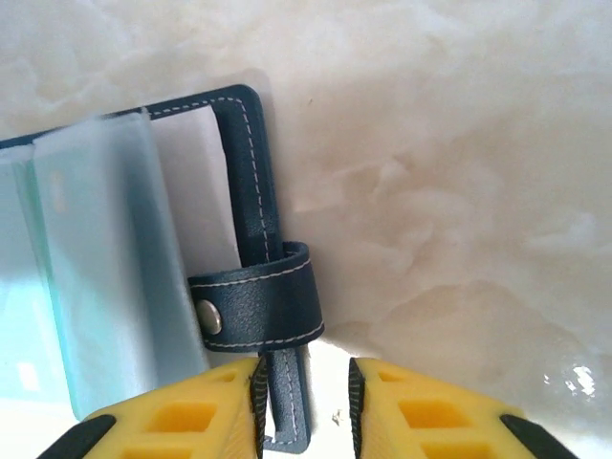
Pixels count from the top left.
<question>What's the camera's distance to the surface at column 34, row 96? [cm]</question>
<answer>12.3 cm.</answer>
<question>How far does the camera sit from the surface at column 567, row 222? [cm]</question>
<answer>8.0 cm.</answer>
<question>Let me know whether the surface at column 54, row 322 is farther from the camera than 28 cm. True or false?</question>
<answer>false</answer>
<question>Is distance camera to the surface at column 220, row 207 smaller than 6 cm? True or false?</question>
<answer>false</answer>
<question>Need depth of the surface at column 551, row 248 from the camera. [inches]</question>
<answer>3.2 in or so.</answer>
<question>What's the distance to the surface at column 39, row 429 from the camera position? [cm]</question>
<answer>Estimated at 16.0 cm.</answer>
